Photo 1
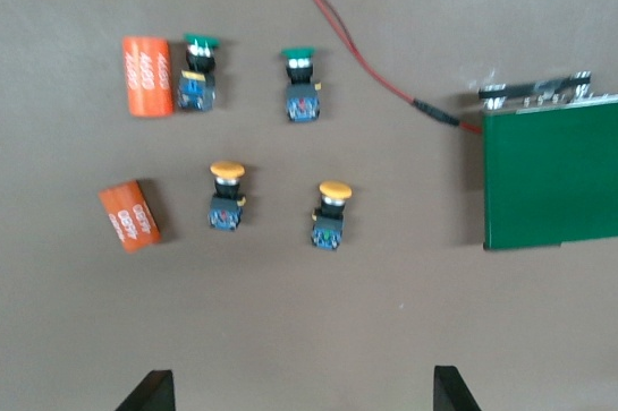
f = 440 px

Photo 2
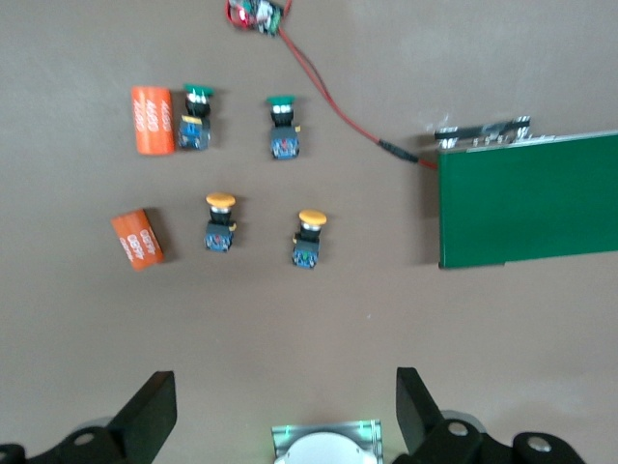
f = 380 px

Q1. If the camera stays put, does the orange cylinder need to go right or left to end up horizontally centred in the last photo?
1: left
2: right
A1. 2

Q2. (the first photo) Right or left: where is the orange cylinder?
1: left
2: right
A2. 1

